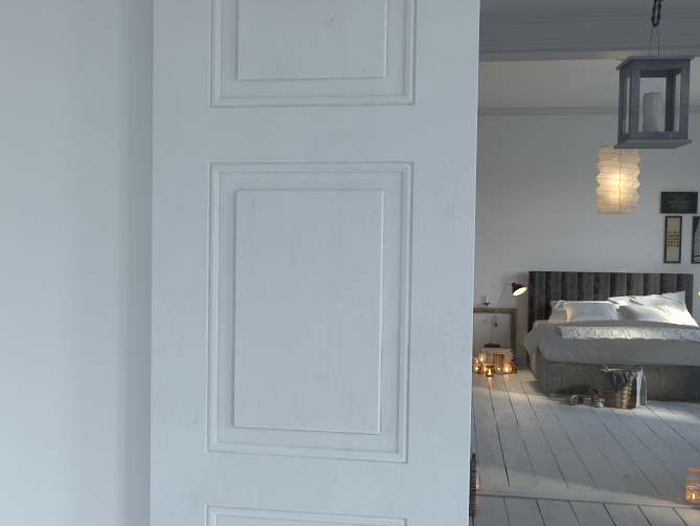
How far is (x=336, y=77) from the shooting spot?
1.88m

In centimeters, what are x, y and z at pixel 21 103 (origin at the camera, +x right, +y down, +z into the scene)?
(-73, -36, 203)

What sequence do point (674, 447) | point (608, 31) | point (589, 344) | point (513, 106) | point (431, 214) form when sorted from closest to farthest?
1. point (431, 214)
2. point (608, 31)
3. point (674, 447)
4. point (589, 344)
5. point (513, 106)

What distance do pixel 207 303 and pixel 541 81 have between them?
723 centimetres

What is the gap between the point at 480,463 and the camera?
568cm

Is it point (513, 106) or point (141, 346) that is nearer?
point (141, 346)

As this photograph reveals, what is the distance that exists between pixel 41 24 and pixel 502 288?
879 cm

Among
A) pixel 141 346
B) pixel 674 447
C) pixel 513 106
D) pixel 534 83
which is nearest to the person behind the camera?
pixel 141 346

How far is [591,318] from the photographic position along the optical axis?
31.1ft

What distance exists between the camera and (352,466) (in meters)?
1.89

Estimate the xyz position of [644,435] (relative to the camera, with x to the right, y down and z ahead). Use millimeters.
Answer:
(2063, 1214, 6670)

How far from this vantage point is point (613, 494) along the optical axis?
5015 mm

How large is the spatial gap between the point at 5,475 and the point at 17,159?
716 mm

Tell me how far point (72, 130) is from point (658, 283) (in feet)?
29.4

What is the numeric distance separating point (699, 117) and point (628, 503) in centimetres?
641

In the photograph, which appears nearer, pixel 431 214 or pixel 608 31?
pixel 431 214

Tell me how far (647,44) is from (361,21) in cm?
331

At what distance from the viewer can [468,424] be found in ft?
6.11

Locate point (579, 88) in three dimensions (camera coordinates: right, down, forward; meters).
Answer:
(2.17, -1.65, 9.04)

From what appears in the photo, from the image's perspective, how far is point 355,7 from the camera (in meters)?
1.87

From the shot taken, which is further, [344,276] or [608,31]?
[608,31]

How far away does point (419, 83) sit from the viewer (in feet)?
6.10

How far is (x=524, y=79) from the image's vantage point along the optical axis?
28.0 ft
